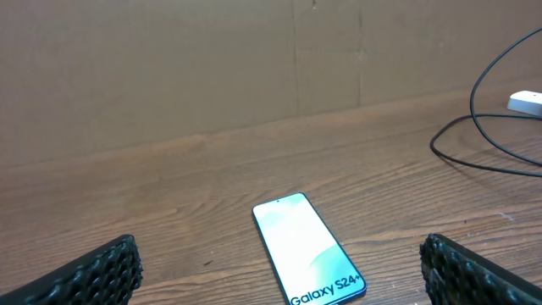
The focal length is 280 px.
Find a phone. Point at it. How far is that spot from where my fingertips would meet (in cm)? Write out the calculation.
Where the fingertips would meet: pixel (268, 250), depth: about 9.5 cm
Phone: pixel (320, 279), depth: about 26.0 cm
Forward = object depth - fingertip depth = 26.0 - 9.5 = 16.5 cm
Right of the fingertips: about 4.7 cm
Down from the fingertips: about 8.6 cm
Straight-line distance = sqrt(forward^2 + right^2 + down^2) = sqrt(16.5^2 + 4.7^2 + 8.6^2) = 19.2 cm
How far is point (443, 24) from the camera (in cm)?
60.2
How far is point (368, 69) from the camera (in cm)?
61.8
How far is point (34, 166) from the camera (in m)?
0.564
